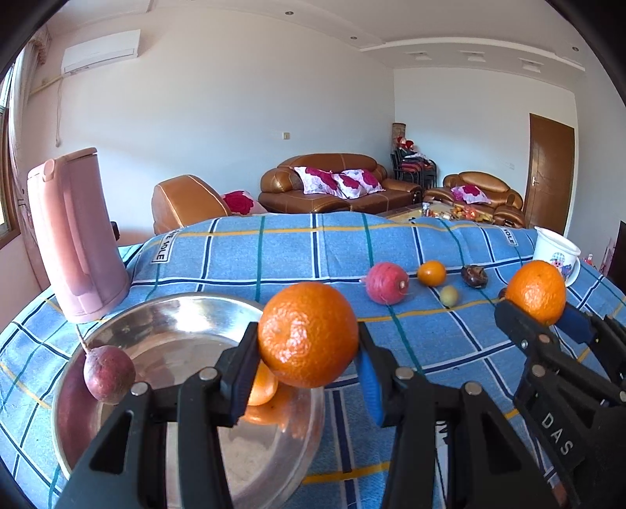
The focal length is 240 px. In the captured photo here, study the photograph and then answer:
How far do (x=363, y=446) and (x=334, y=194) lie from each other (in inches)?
93.19

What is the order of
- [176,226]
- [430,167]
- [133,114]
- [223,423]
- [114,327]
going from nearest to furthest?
[223,423], [114,327], [176,226], [133,114], [430,167]

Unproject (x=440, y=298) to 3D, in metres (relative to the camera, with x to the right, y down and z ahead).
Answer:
(0.165, 0.037, 0.261)

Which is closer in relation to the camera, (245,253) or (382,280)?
(382,280)

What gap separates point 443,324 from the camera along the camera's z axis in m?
0.229

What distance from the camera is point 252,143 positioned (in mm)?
2315

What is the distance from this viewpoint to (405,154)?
340.8 cm

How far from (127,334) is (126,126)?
230.9 cm

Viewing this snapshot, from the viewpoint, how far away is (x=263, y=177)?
249.8 centimetres

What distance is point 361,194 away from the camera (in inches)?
99.37

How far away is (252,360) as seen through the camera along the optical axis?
0.088 meters

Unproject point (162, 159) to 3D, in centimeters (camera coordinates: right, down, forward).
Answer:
(-134.3, -101.4, 178.5)

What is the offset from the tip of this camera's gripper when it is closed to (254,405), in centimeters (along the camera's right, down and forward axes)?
(-3.7, 6.4, 1.9)

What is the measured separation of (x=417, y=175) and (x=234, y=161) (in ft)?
9.010

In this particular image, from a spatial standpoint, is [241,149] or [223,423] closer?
[223,423]

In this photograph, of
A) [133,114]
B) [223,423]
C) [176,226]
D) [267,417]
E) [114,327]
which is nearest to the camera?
[223,423]

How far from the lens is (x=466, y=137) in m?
2.863

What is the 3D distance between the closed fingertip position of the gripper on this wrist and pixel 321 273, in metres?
0.190

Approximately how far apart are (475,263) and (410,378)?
346 mm

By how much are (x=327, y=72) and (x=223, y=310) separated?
358.9 cm

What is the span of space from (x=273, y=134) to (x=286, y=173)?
55.5 centimetres

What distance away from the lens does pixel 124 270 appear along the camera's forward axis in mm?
297

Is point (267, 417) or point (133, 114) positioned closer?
point (267, 417)

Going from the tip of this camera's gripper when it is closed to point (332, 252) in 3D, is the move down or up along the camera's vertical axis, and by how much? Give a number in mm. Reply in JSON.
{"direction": "up", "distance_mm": 56}

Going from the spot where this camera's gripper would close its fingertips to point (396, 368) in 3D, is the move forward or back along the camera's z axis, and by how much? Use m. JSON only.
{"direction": "back", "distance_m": 0.053}

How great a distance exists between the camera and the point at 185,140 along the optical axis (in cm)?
185.5

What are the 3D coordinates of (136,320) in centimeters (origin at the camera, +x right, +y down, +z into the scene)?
(-17.7, 5.5, 20.0)
